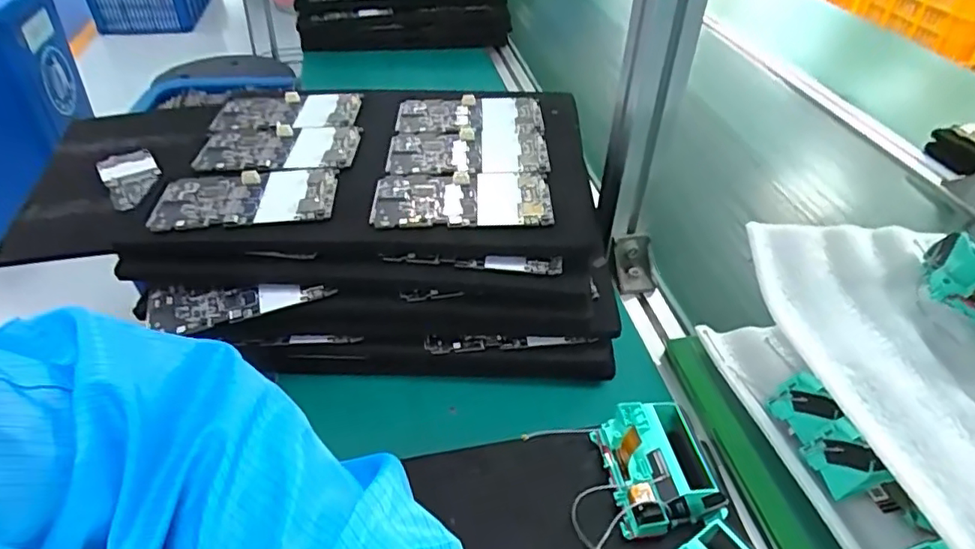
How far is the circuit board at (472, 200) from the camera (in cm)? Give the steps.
Endpoints: (372, 204), (551, 199)
Actual size ~ 13.2 cm
Size in pixels = sqrt((551 - 372)**2 + (204 - 199)**2) = 179 px
Focal length ~ 590 px
Depth = focal length * actual size / size in pixels = 590 * 13.2 / 179 = 43.5 cm
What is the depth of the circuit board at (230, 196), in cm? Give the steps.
Endpoints: (153, 208), (336, 194)
Actual size ~ 13.7 cm
Size in pixels = sqrt((336 - 153)**2 + (208 - 194)**2) = 184 px
Depth = focal length * actual size / size in pixels = 590 * 13.7 / 184 = 43.9 cm
